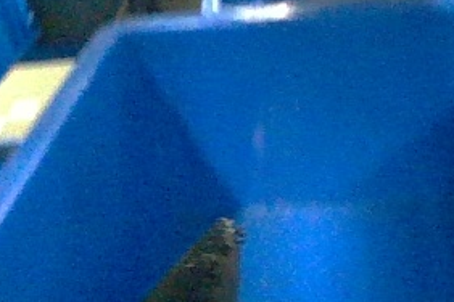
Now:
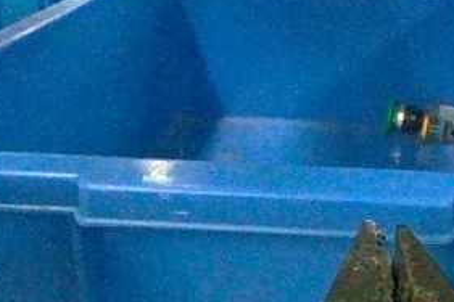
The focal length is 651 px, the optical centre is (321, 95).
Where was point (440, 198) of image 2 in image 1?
out of view
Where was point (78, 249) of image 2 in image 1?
out of view
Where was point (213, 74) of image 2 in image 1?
[217, 162]
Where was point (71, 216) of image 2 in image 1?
out of view
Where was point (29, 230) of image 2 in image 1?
out of view
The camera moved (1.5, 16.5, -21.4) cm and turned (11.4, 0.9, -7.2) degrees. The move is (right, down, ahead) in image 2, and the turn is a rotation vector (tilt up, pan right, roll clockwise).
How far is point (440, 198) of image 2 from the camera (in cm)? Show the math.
Match in image 1: out of view, so can't triangulate
Depth by eye ≈ 20.6 cm
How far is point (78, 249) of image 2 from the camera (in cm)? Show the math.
Match in image 1: out of view, so can't triangulate
Depth by eye ≈ 22.4 cm
